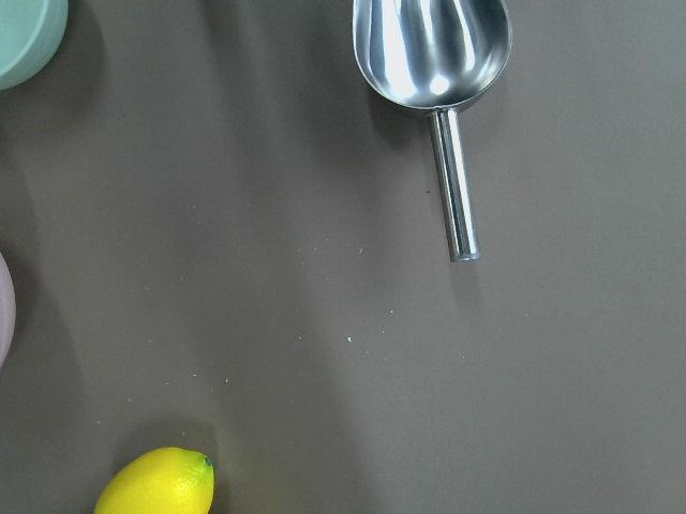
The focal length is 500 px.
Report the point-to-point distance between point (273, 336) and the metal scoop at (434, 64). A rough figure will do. 22 cm or so.
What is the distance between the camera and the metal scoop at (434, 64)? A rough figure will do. It's about 33 cm away.
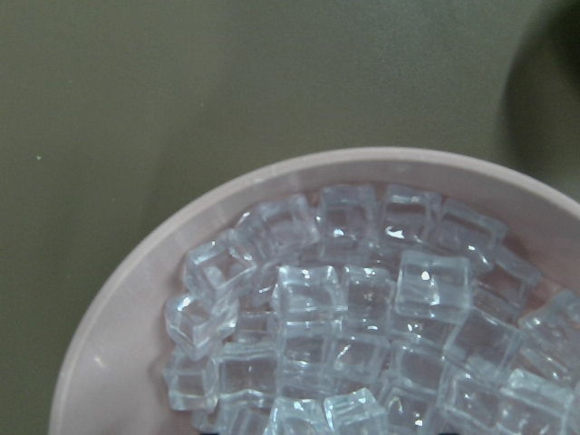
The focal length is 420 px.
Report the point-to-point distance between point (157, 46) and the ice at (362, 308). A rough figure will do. 16 cm or so.
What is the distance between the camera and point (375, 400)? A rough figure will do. It's about 17 cm away.
